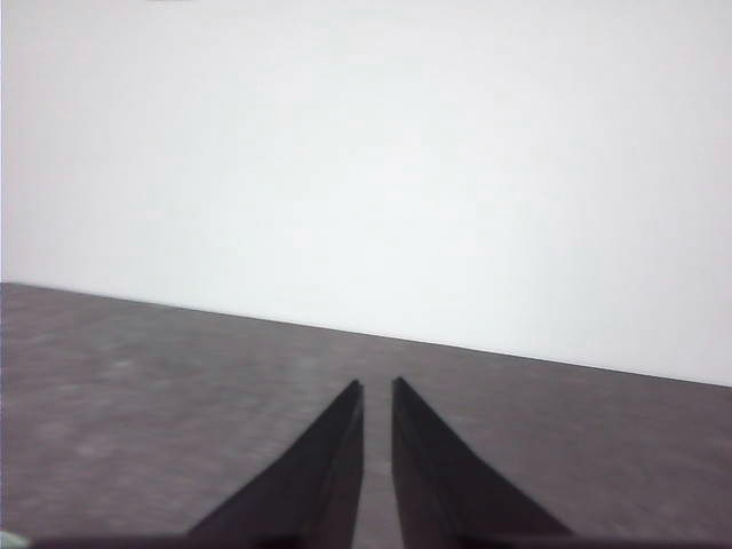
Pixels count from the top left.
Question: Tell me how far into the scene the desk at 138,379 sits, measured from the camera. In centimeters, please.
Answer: About 62.4 cm.

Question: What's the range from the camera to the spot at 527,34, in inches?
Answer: About 24.4 in.

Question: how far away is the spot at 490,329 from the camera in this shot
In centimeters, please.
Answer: Roughly 73.6 cm from the viewpoint.

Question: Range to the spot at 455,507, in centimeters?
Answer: Roughly 7.1 cm from the viewpoint.

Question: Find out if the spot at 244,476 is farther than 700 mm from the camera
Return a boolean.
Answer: false

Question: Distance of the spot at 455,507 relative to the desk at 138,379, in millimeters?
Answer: About 634 mm apart.

